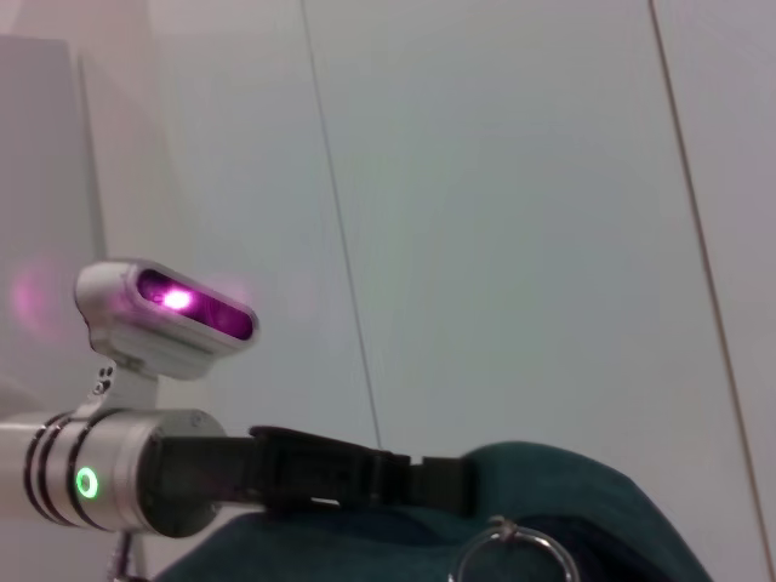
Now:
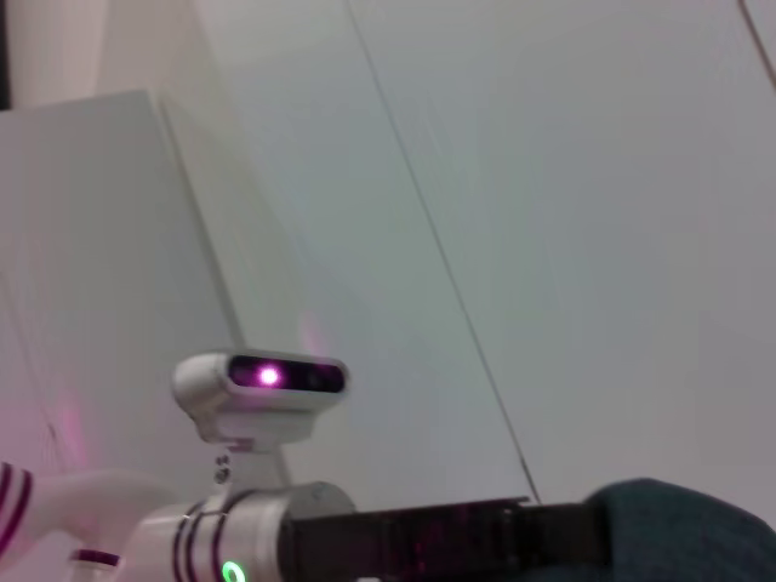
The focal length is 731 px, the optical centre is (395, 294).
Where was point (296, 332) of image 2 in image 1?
hidden
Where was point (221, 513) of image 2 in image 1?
[87, 424]
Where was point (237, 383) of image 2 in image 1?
[144, 297]
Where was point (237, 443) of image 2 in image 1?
[125, 359]
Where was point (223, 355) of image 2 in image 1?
[135, 266]
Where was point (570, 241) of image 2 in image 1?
[472, 254]
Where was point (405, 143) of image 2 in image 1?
[331, 135]
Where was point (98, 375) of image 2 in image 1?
out of view
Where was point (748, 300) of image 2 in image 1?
[621, 329]
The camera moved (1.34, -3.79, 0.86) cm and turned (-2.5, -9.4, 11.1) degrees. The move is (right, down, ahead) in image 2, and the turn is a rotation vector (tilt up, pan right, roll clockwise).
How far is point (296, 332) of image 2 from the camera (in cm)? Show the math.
Match in image 1: hidden, so can't triangulate
Estimated depth ≈ 112.2 cm
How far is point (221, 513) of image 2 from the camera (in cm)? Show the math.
Match in image 1: (87, 424)
Lens distortion: small
With the camera's turn undone = (87, 424) rotated by (2.5, 9.4, -11.1) degrees = (247, 428)
Disparity in y = 428 - 513 = -85 px
Pixels from centre = 428 - 294 = 134 px
Depth = (focal length * move down - pixels from centre * move ahead) / disparity = (731 * (-3.79) - 134 * 0.86) / (-85) = (-2770.49 - 115.24) / (-85) = -2885.73 / (-85) = 33.9 cm
